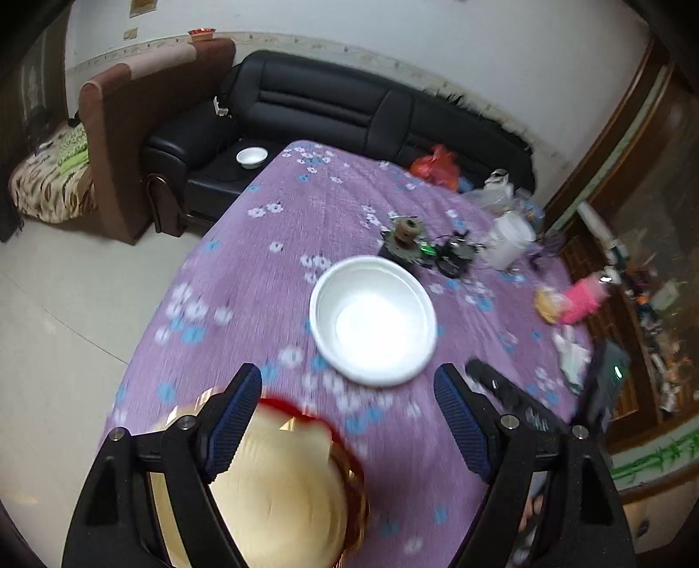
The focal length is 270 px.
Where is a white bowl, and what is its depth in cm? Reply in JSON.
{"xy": [374, 321], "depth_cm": 34.3}
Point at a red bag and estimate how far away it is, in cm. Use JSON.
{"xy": [437, 168], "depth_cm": 100.7}
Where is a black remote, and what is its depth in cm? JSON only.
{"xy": [511, 393], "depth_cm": 17.3}
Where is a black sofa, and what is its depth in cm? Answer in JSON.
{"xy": [332, 105], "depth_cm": 110.9}
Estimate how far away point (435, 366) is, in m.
0.345
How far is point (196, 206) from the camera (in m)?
1.001
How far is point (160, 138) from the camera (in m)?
0.799
